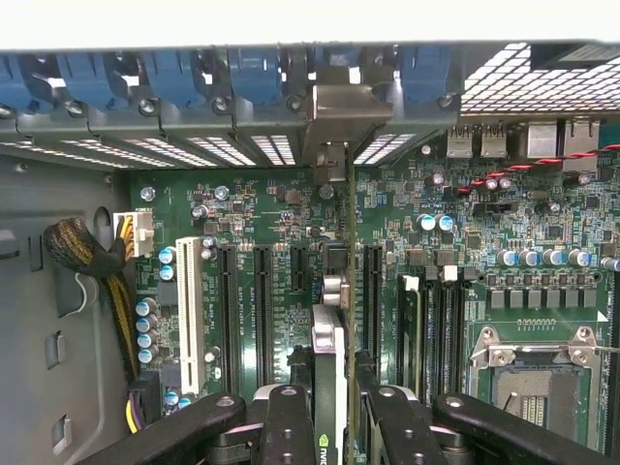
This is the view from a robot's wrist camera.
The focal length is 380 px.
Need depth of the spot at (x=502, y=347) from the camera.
22 cm
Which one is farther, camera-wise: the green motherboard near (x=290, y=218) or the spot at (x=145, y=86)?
the green motherboard near (x=290, y=218)
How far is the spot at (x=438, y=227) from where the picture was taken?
21 cm
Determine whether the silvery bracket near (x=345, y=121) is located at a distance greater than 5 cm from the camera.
yes
